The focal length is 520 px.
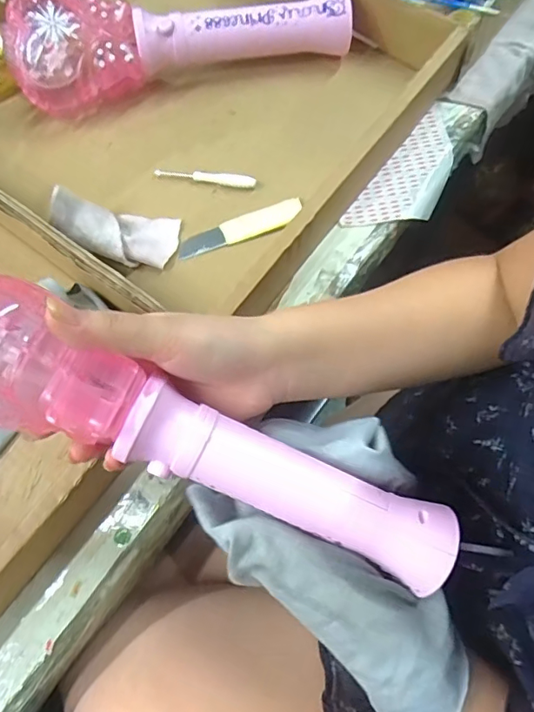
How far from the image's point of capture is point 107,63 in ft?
1.385

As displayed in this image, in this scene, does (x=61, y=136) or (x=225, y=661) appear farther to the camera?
(x=61, y=136)

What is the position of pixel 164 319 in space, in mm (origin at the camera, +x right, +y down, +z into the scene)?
(-50, -18, 256)

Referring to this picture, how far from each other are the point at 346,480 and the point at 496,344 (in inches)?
5.69

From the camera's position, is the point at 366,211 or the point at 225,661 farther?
the point at 366,211

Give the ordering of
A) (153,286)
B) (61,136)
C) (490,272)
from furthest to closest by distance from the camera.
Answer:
(61,136), (153,286), (490,272)

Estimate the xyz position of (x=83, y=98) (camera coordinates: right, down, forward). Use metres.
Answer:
(-0.156, -0.218, 0.440)

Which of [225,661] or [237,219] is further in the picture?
[237,219]

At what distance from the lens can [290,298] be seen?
41.0 cm

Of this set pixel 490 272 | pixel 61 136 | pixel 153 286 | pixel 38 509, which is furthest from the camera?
pixel 61 136

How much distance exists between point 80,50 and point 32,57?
0.038m

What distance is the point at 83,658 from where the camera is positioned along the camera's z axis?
380 millimetres

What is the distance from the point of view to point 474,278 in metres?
0.340

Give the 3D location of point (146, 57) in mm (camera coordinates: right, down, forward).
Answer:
(-100, -248, 430)

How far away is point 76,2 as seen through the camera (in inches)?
16.32

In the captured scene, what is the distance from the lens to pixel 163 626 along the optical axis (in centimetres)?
36.5

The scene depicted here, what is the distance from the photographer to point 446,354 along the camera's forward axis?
332 mm

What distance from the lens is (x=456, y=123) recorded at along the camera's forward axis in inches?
17.99

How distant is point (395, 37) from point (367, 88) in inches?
2.67

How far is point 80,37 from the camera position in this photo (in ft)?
1.375

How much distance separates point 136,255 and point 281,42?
0.229 m

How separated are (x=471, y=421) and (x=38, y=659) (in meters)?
0.328

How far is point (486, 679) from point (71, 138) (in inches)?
19.55
